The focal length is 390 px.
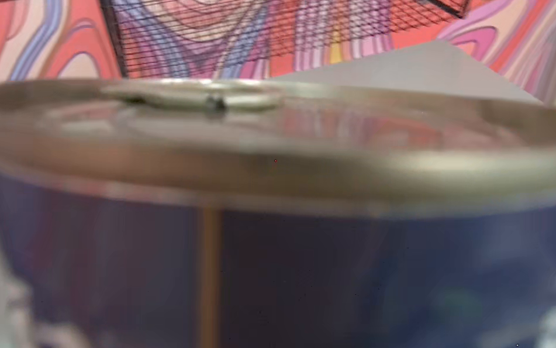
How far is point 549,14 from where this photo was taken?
716mm

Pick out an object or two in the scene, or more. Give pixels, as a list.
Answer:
- raised can (304, 316)

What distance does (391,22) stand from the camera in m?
0.620

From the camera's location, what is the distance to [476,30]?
2.259ft

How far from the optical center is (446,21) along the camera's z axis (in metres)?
0.656

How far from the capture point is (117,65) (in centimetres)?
50.4

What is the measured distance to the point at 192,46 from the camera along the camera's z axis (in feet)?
1.736

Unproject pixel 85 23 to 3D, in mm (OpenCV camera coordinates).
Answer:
(-240, -176, 464)

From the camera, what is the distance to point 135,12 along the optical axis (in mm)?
477

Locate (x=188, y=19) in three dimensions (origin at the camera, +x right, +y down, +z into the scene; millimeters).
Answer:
(-120, -194, 505)

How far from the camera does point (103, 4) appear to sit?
42.7cm
